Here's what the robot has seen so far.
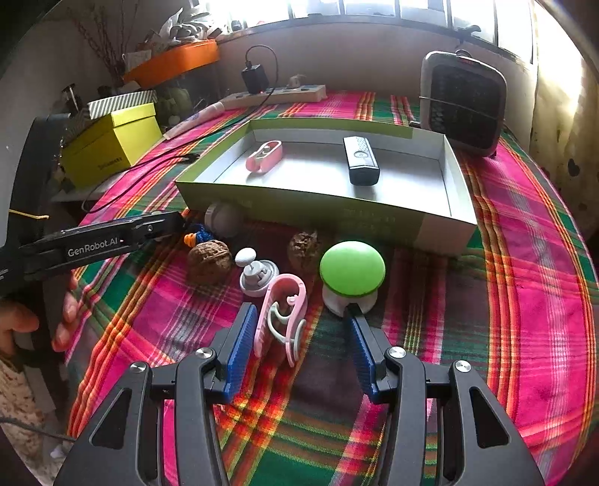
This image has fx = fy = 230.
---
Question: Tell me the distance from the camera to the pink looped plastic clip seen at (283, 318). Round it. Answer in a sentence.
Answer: The picture puts the pink looped plastic clip seen at (283, 318) at a depth of 11 cm.

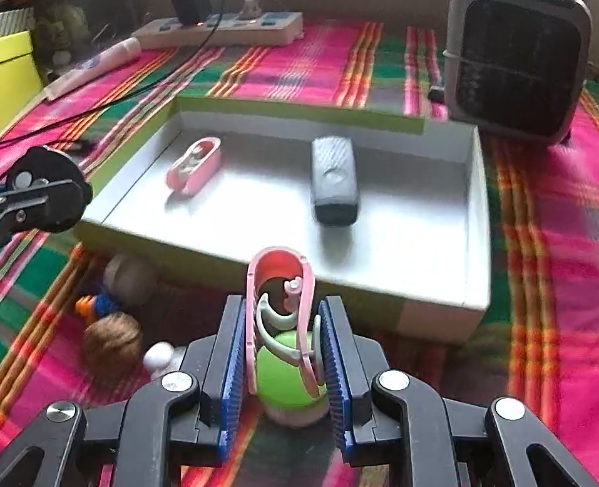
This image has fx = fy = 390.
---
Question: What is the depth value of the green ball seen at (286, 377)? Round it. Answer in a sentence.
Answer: The green ball seen at (286, 377) is at a depth of 15 cm.

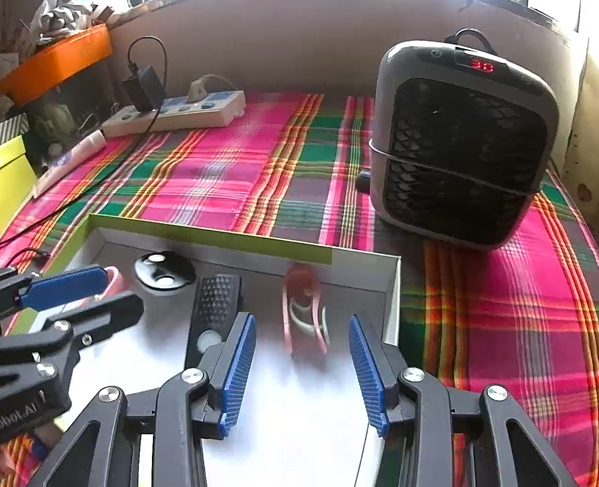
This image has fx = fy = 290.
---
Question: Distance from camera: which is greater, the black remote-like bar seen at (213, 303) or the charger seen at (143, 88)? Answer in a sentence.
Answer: In terms of distance to the camera, between the black remote-like bar seen at (213, 303) and the charger seen at (143, 88) the larger belongs to the charger.

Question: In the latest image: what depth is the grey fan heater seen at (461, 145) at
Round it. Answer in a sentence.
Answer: In camera coordinates, the grey fan heater seen at (461, 145) has a depth of 14 cm.

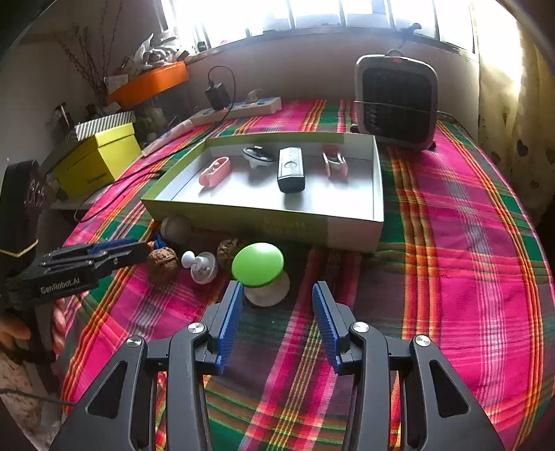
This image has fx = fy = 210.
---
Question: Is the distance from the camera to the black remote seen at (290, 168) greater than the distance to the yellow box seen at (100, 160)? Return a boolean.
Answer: False

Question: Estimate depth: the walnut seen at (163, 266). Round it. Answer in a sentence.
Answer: The scene depth at the walnut seen at (163, 266) is 16 cm.

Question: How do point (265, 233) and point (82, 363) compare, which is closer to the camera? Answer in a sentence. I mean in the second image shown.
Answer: Measured from the camera, the closer of point (265, 233) and point (82, 363) is point (82, 363).

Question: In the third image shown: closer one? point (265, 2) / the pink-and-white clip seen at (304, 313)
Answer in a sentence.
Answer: Out of point (265, 2) and the pink-and-white clip seen at (304, 313), closest to the camera is the pink-and-white clip seen at (304, 313).

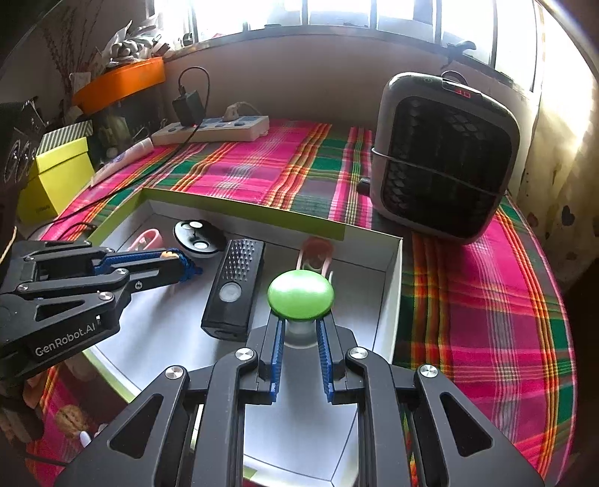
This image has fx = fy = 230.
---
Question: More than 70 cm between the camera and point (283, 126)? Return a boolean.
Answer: False

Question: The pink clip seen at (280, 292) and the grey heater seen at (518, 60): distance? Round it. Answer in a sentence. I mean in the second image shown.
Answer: The vector from the pink clip seen at (280, 292) to the grey heater seen at (518, 60) has a length of 25 cm.

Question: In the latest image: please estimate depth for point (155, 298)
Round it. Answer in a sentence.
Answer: Measured from the camera, point (155, 298) is 15 cm away.

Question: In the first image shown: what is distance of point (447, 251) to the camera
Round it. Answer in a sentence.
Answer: Point (447, 251) sits 13 cm from the camera.

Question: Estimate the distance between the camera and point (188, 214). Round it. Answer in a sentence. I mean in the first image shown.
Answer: The distance from the camera to point (188, 214) is 21 cm.

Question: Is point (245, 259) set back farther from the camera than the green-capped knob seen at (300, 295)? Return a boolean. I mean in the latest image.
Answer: True

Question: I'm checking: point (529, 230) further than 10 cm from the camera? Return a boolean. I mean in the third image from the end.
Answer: True

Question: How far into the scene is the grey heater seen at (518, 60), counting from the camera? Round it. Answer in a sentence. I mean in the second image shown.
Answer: Relative to the camera, the grey heater seen at (518, 60) sits at a depth of 23 cm.

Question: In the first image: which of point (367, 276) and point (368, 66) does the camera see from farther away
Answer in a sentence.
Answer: Comparing how far point (367, 276) and point (368, 66) are from the camera, the farther is point (368, 66).

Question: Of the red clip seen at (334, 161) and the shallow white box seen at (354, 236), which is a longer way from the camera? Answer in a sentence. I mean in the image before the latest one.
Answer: Between the red clip seen at (334, 161) and the shallow white box seen at (354, 236), the object deeper in the scene is the red clip.

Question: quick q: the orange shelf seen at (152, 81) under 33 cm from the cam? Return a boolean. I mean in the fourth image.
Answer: False

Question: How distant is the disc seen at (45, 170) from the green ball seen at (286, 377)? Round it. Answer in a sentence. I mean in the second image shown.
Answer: Going straight from the green ball seen at (286, 377) to the disc seen at (45, 170) covers 15 cm.

